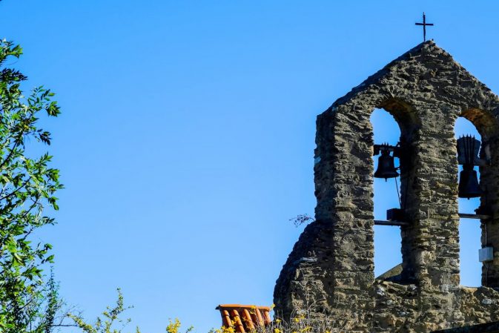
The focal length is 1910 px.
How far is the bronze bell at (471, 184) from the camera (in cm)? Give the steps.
Opposite edges: (468, 167), (468, 198)
Actual span: about 37.8 cm
Span in the image = 198 - 167 = 31 px
Distance = focal length * actual span / span in the image = 1910 * 37.8 / 31 = 2329.0 cm
